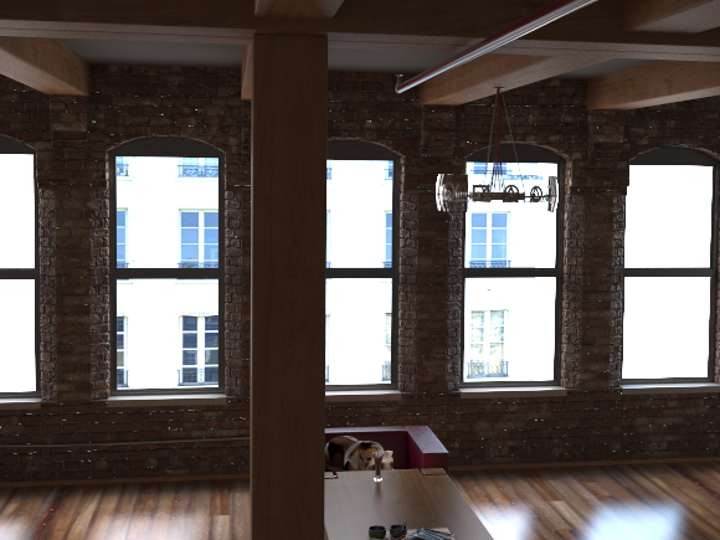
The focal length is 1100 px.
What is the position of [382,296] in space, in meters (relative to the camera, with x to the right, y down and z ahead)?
(0.20, 0.22, 9.49)

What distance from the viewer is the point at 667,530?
7.86 metres

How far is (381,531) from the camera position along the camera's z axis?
605cm

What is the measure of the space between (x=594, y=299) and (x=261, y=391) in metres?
5.66

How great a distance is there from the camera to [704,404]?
9744mm

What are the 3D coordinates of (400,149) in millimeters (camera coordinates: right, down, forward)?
(340, -1009, 9189)

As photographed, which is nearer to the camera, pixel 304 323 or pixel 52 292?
pixel 304 323

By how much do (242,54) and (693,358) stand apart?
16.3ft

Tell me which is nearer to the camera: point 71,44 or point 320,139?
point 320,139

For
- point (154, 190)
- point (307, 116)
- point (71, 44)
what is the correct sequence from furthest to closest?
point (154, 190) → point (71, 44) → point (307, 116)

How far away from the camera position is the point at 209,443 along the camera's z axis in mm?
9252

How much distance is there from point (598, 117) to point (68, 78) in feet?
14.0

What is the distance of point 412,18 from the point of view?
13.9ft

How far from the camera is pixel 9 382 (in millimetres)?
9199

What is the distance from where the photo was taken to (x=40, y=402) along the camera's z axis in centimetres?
906

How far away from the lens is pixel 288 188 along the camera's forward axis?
438 centimetres

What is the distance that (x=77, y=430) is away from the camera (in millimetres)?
9123

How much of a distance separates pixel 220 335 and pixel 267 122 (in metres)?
5.19

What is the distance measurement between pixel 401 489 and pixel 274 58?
352 cm

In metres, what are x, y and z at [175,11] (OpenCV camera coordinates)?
(-0.69, -0.96, 4.15)

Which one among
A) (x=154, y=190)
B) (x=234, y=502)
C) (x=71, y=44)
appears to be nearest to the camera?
(x=71, y=44)

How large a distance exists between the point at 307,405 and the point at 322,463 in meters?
0.25

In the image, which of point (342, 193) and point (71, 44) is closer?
point (71, 44)
